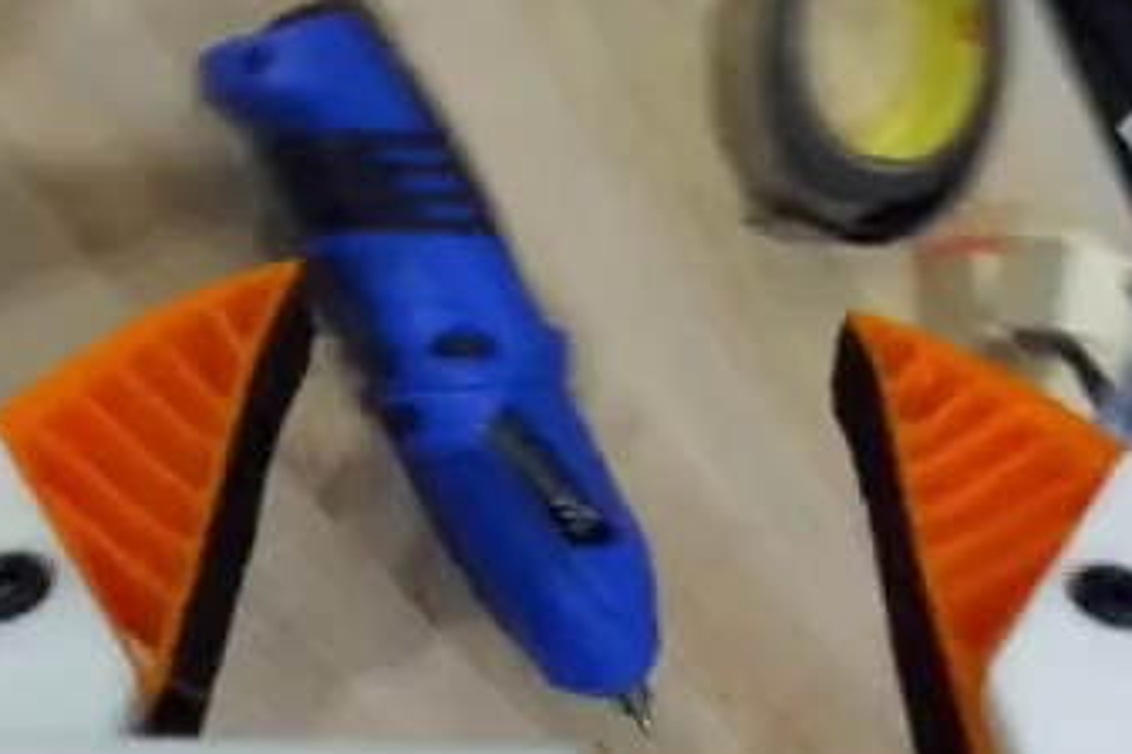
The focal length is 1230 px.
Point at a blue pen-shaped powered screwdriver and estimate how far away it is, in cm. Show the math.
Position in the image: (459, 351)
Endpoints: (379, 415), (548, 324)
Apparent size = sqrt((548 - 379)^2 + (415 - 324)^2) = 192 px
True size ≈ 4.8 cm
Depth = focal length * true size / apparent size = 1230 * 4.8 / 192 = 30.8 cm
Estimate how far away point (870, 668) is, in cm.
43.9
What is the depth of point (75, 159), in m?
0.29
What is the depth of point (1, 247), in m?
0.28
